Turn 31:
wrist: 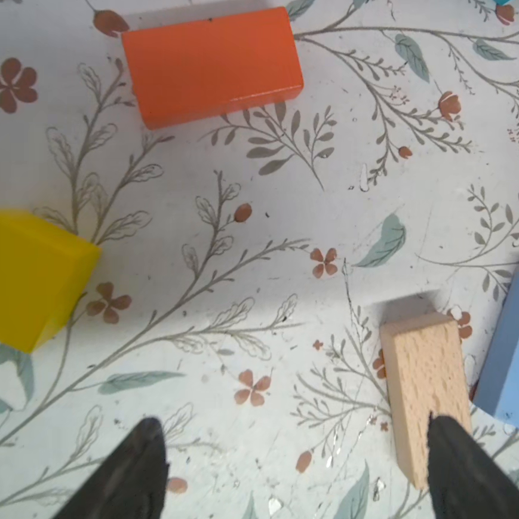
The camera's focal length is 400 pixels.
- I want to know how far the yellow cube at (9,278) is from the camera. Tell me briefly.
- That's 12 cm.
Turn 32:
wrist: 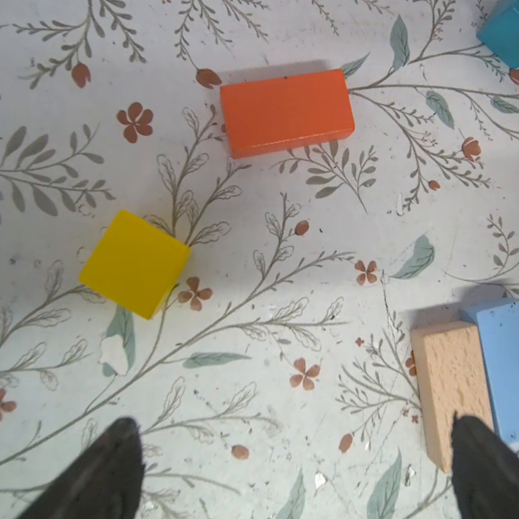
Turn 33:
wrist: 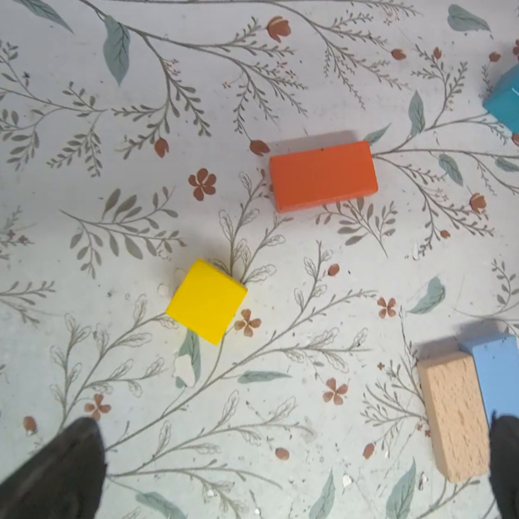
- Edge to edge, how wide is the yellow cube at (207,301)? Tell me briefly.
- About 3 cm.
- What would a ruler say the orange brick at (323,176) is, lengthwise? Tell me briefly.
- Best guess, 6 cm.
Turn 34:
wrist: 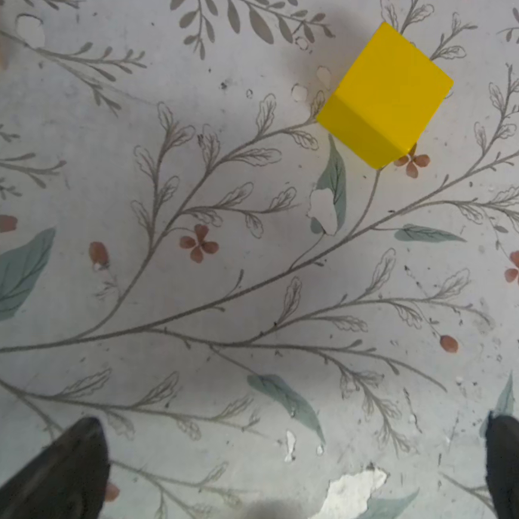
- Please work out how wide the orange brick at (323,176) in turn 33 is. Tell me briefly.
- Roughly 3 cm.
